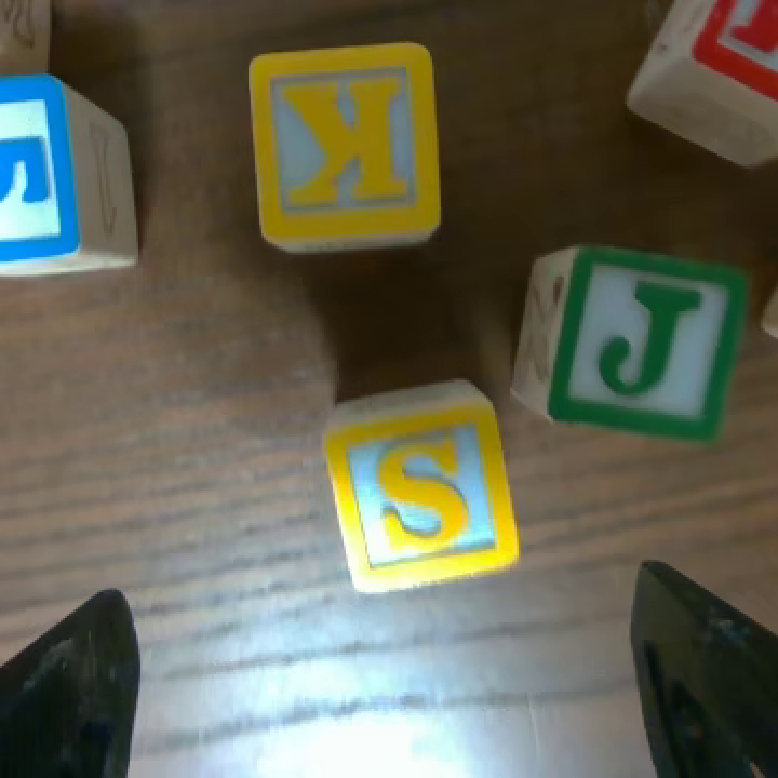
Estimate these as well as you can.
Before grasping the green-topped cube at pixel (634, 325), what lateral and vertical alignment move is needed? 1.8 in right and 1.3 in up
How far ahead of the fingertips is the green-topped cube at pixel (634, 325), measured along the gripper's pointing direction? 1.5 in
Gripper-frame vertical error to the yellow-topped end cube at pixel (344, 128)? 2.4 in up
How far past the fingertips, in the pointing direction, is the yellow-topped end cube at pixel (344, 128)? 2.0 in
